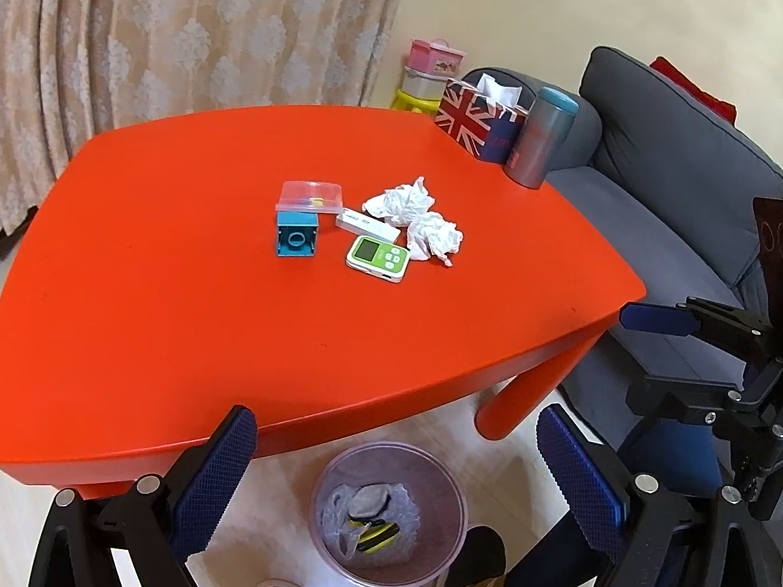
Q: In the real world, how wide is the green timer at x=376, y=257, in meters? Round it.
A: roughly 0.05 m
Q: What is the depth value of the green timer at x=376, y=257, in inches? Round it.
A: The green timer at x=376, y=257 sits about 11 in away.
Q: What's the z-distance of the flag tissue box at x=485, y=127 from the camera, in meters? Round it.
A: 0.47 m, roughly.
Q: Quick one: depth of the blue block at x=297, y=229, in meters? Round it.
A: I'd estimate 0.25 m.
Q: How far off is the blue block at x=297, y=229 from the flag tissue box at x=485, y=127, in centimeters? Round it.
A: Approximately 38 cm.
